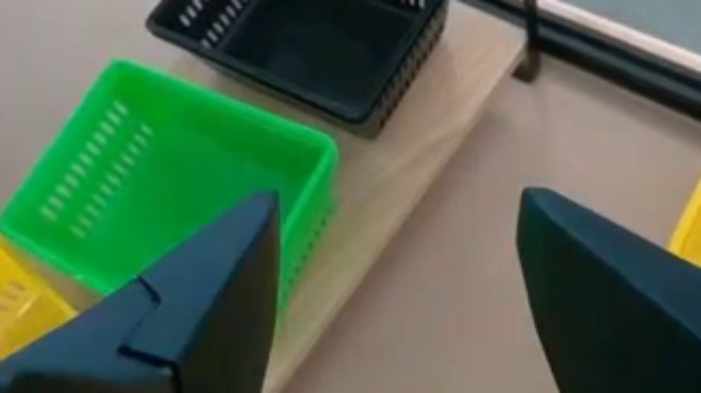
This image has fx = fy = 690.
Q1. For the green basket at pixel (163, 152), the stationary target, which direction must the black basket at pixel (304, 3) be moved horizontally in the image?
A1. Left

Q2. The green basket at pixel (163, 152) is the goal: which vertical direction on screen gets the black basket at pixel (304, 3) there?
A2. Down

